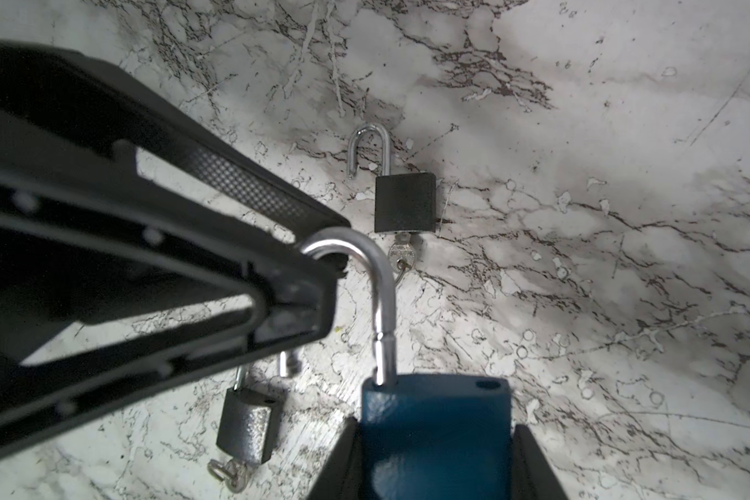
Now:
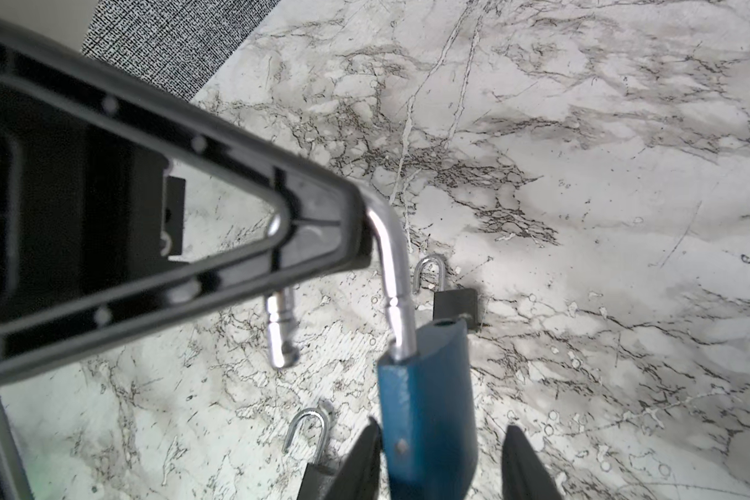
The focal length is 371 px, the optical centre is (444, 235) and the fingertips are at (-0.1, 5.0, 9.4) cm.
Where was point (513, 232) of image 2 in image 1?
[489, 87]
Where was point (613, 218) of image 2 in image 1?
[633, 68]
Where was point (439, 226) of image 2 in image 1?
[382, 76]
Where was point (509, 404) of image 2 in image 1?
[474, 322]
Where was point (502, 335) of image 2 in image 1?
[468, 235]
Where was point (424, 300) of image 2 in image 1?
[363, 186]
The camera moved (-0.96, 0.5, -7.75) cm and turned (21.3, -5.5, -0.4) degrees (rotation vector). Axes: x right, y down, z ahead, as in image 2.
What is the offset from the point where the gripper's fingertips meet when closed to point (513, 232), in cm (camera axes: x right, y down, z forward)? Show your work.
Same point in image 1: (489, 87)
Lens distortion: small
Corrected for the turn = (489, 87) rotated by (-21.3, 5.5, 0.4) degrees = (522, 232)
Shift in x = 522 − 513 = 9 px, too small to triangulate
Depth by eye ≈ 28.3 cm
Right of the camera = (x − centre x) × depth / focal length = (513 − 444) × 28.3 / 371 = 5.3 cm
Down from the camera = (y − centre y) × depth / focal length = (232 − 235) × 28.3 / 371 = -0.2 cm
Offset = (right, down, depth) − fingertips = (5.3, -0.2, 28.3) − (-0.1, 5.0, 9.4) = (5.4, -5.2, 18.9) cm
Between the fingers? no
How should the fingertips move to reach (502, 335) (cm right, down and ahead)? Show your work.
Same point in image 1: (468, 235)
Lens distortion: small, but non-square pixels can throw off triangulation
Depth by eye ≈ 25.2 cm
Right of the camera ≈ 4.0 cm
Down from the camera ≈ 6.3 cm
Offset = (right, down, depth) − fingertips = (4.0, 6.3, 25.2) − (-0.1, 5.0, 9.4) = (4.1, 1.3, 15.8) cm
Between the fingers? no
